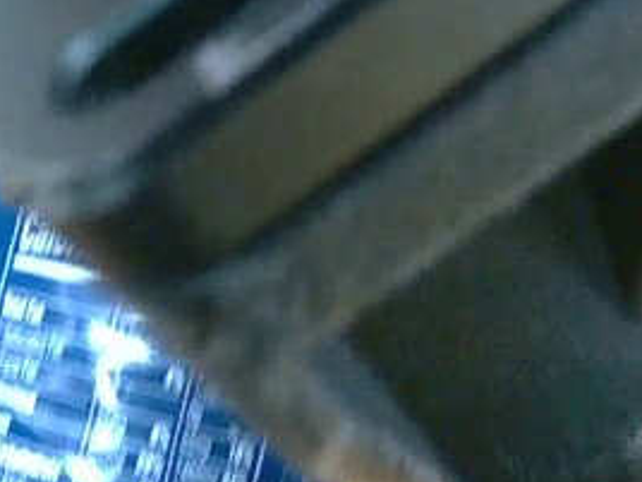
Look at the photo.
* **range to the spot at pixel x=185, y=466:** 0.09 m
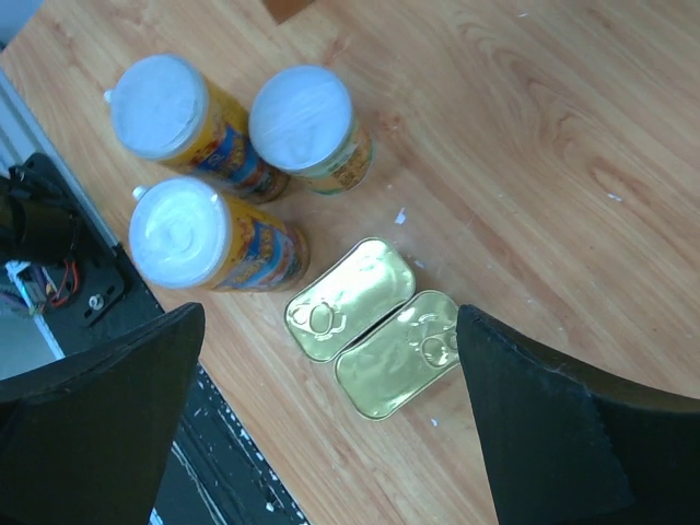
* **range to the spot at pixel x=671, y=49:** 0.31 m
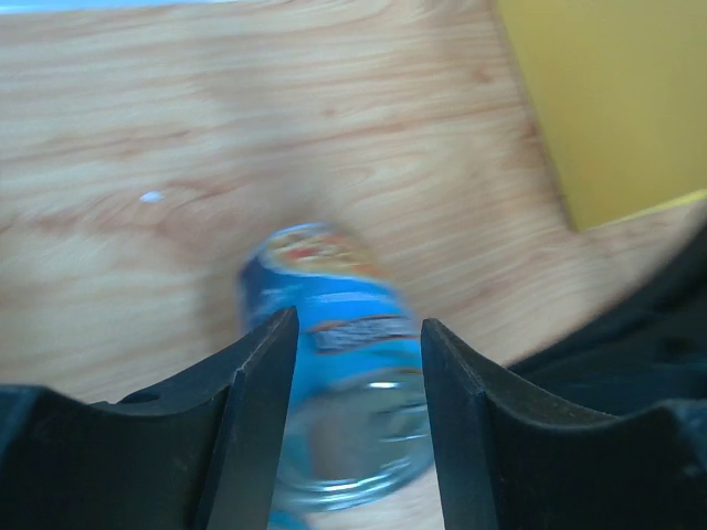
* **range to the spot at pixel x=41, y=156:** 0.25 m
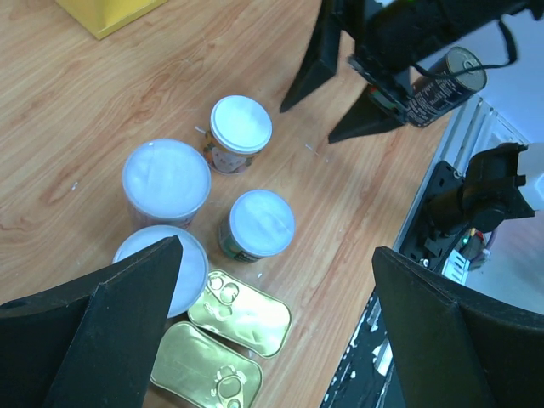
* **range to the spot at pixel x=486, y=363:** 0.07 m
